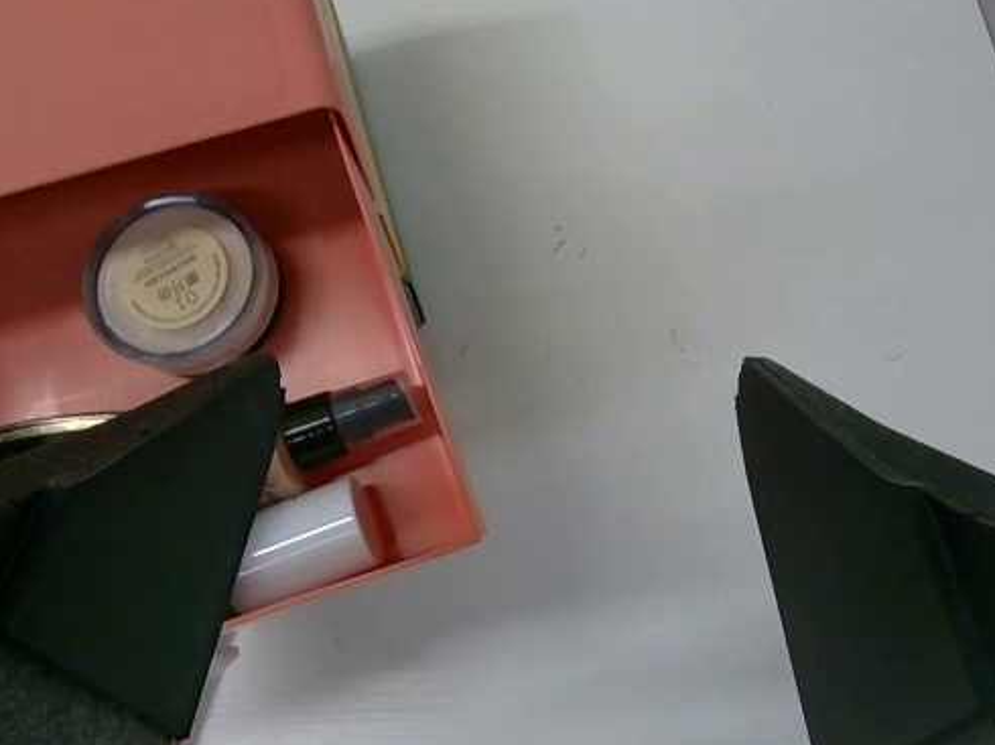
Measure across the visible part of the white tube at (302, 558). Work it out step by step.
True size ≈ 2.9 cm
Endpoints: (281, 502), (314, 590)
Size in the image = √((314 - 281)² + (590 - 502)²) = 94 px
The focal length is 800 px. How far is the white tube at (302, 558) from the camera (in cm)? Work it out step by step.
Depth = focal length · true size / size in the image = 800 · 2.9 / 94 = 24.7 cm
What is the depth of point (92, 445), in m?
0.098
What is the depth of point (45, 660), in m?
0.080
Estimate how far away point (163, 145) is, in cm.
24.0
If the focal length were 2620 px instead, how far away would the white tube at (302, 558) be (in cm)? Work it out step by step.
Depth = focal length · true size / size in the image = 2620 · 2.9 / 94 = 80.8 cm
